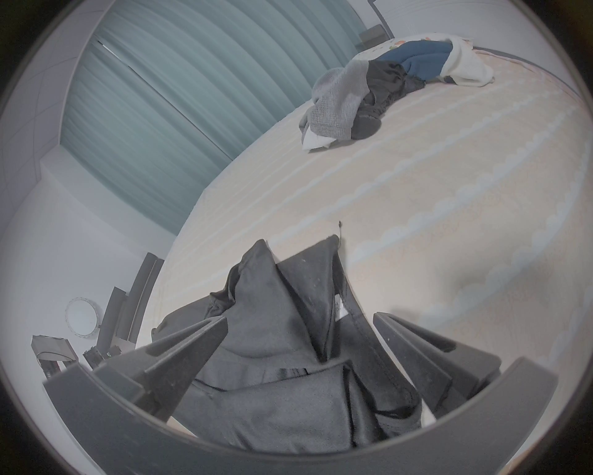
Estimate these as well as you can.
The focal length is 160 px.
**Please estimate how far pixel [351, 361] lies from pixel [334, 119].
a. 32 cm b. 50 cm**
a

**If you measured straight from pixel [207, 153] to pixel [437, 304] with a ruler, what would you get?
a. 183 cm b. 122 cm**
a

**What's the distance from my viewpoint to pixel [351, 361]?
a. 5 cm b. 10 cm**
b

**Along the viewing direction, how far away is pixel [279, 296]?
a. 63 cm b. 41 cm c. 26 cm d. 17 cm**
d

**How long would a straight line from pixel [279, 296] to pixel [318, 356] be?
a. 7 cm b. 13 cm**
a

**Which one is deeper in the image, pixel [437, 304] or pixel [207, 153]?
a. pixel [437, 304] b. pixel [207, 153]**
b

